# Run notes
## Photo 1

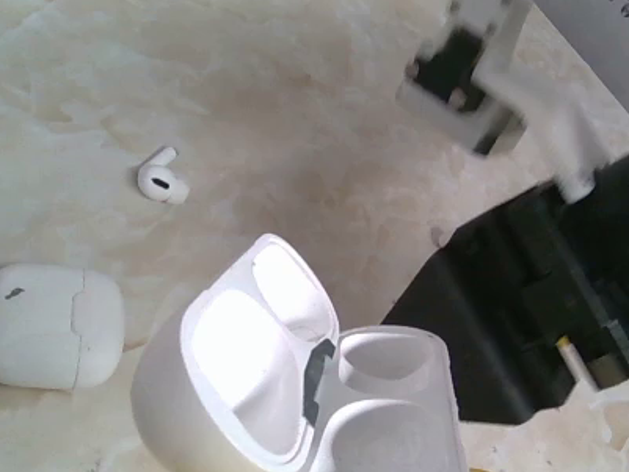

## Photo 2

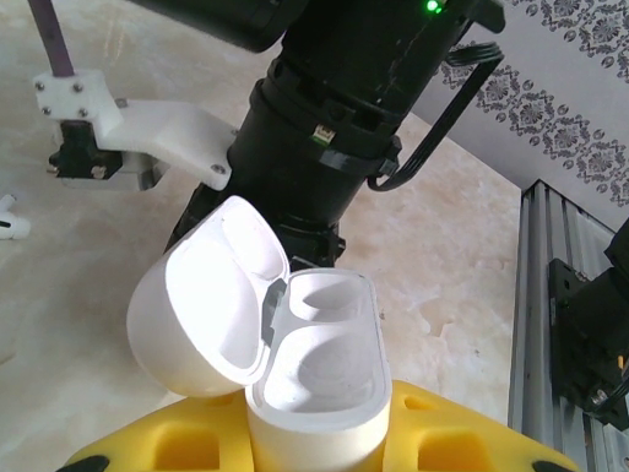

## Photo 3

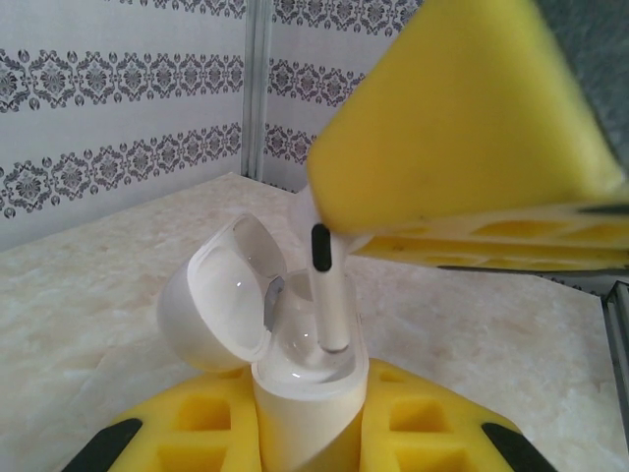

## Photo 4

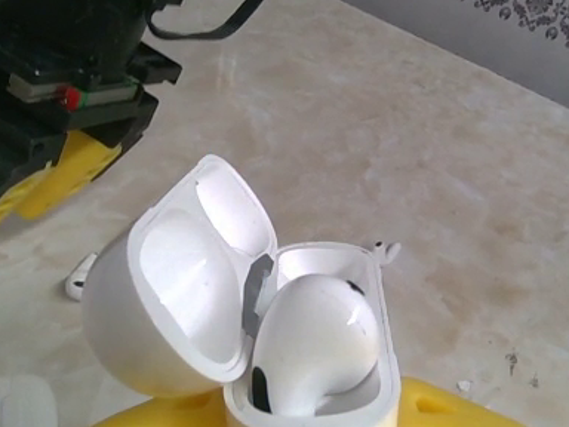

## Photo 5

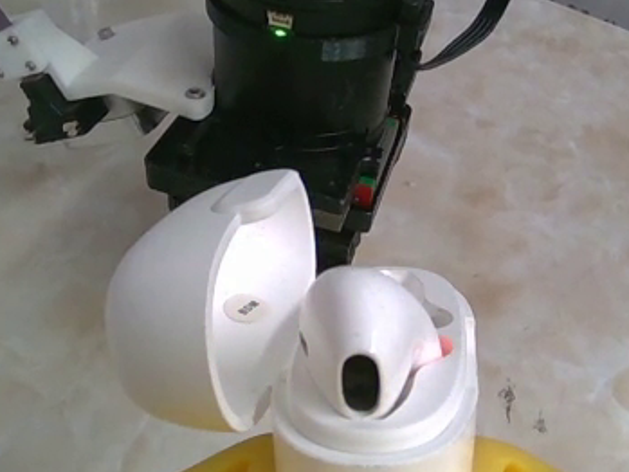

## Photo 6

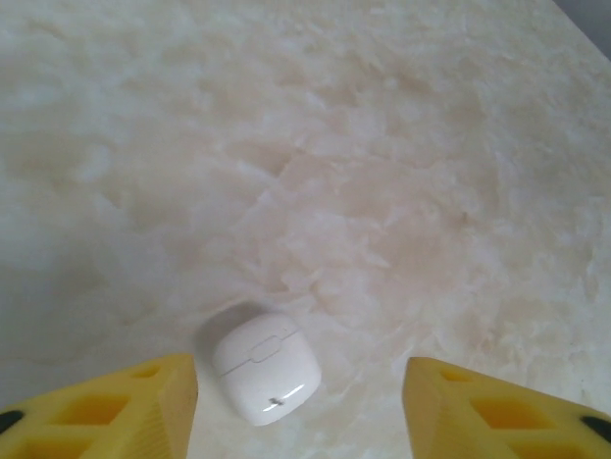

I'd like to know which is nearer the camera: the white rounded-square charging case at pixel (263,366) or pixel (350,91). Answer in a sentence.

Of pixel (350,91) and the white rounded-square charging case at pixel (263,366), the one nearer the lens is the white rounded-square charging case at pixel (263,366).

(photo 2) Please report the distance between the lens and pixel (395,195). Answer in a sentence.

The distance from the camera to pixel (395,195) comes out to 487mm.

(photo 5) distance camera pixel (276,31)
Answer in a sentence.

The distance from the camera to pixel (276,31) comes out to 193mm.

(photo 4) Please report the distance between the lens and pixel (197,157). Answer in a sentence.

The estimated depth of pixel (197,157) from the camera is 413mm.

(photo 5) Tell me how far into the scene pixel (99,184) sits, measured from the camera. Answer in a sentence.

From the lens, pixel (99,184) is about 333mm away.

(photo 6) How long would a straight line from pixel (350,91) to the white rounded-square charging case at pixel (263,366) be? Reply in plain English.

Straight-line distance, pixel (350,91) to the white rounded-square charging case at pixel (263,366): 223mm.

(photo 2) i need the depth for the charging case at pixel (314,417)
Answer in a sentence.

The distance between the lens and the charging case at pixel (314,417) is 65mm.

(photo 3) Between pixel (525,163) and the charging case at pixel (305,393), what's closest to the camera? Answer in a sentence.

The nearer to the camera, of pixel (525,163) and the charging case at pixel (305,393), is pixel (525,163).

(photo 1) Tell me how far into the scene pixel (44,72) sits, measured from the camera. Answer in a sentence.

The image puts pixel (44,72) at a depth of 298mm.

